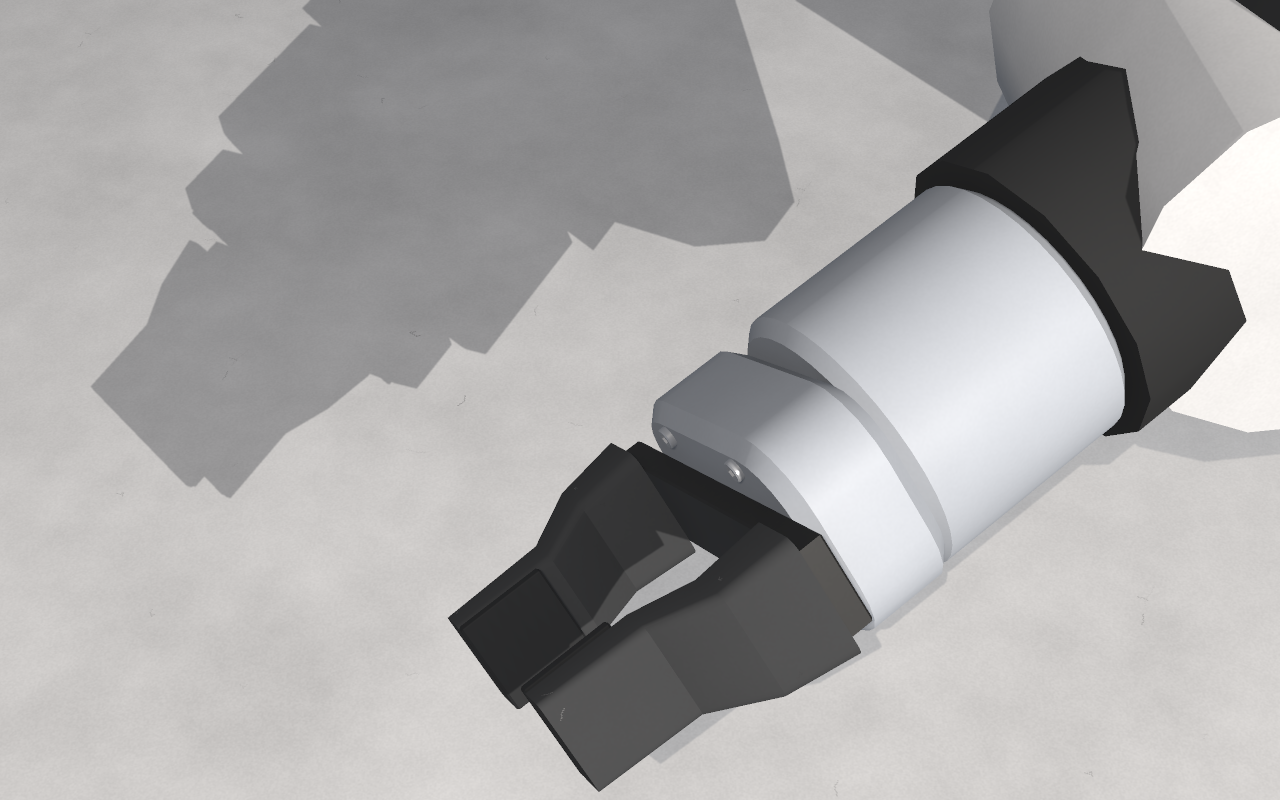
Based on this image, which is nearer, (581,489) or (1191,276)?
(1191,276)

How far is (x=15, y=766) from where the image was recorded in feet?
1.654

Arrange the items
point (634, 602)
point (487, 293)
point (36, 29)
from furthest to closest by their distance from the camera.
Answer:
1. point (36, 29)
2. point (487, 293)
3. point (634, 602)

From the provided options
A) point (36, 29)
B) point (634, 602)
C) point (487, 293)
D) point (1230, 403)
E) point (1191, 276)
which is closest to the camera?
point (1191, 276)

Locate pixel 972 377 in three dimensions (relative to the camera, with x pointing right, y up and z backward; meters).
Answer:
(0.066, 0.004, -0.380)

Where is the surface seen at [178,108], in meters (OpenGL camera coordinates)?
(-0.171, 0.108, -0.713)

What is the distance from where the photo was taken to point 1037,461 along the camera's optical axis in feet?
1.289

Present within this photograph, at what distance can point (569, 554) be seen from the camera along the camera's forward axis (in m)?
0.415

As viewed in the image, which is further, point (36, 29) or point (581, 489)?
point (36, 29)

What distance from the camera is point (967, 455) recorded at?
0.381 metres

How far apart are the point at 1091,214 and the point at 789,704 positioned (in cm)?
18.3

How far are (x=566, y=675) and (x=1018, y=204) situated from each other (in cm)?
13.2

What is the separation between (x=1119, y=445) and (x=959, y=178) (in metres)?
0.202

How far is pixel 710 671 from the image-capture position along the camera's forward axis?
0.363 meters

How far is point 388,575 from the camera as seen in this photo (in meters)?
0.550

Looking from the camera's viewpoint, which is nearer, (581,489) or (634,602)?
(581,489)

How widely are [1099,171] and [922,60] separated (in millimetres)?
351

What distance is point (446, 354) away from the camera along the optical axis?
2.020ft

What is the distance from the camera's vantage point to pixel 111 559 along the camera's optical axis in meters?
0.555

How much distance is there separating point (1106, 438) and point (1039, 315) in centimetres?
21.3

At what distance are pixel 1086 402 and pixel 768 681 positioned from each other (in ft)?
0.297

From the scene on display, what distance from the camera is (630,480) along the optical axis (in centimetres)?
42.4

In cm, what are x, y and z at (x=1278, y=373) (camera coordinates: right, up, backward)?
(13.8, 0.6, -41.6)
